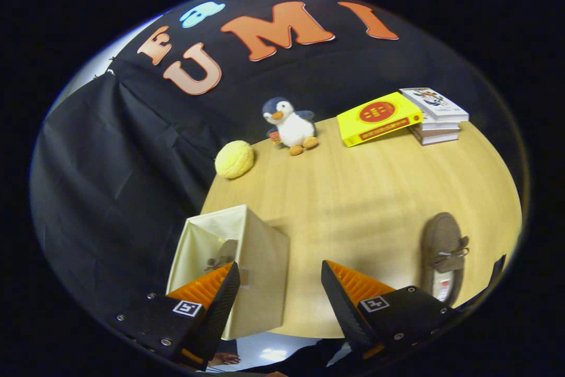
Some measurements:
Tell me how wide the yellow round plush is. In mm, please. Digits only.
153
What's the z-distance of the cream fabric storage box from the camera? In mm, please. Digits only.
240
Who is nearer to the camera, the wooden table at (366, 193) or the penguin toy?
wooden table
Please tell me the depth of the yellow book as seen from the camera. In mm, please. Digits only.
373
